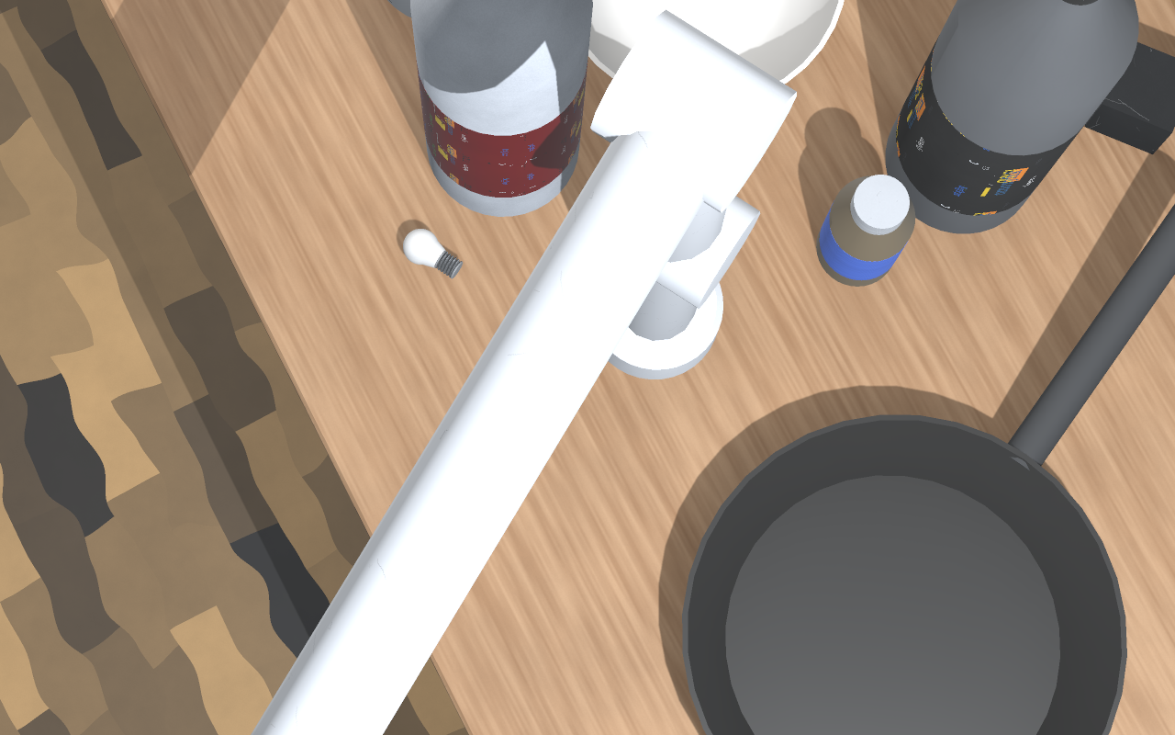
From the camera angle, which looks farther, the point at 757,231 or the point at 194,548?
the point at 194,548

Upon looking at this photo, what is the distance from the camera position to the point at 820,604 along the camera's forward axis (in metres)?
1.334

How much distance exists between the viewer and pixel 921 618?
4.377 ft

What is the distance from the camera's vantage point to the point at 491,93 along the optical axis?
116.1cm

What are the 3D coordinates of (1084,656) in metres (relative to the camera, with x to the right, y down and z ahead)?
(0.272, 0.158, 1.316)

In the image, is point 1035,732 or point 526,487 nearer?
point 526,487

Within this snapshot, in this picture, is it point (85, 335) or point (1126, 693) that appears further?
point (85, 335)

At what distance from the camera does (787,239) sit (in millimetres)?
1381

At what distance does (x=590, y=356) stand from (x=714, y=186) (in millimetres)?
82

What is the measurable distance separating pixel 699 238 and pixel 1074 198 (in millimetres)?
365

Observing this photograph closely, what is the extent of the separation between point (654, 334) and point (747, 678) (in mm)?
196

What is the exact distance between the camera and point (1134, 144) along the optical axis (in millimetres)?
1395

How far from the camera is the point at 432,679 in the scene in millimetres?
2045

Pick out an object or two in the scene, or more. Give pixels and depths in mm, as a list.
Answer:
- bulb (430, 252): 1354 mm
- bottle (866, 230): 1293 mm

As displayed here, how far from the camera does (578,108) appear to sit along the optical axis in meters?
1.267

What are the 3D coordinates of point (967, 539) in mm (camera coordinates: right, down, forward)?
(212, 96, 1344)

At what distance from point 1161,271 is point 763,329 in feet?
0.730

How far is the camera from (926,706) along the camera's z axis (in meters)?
1.324
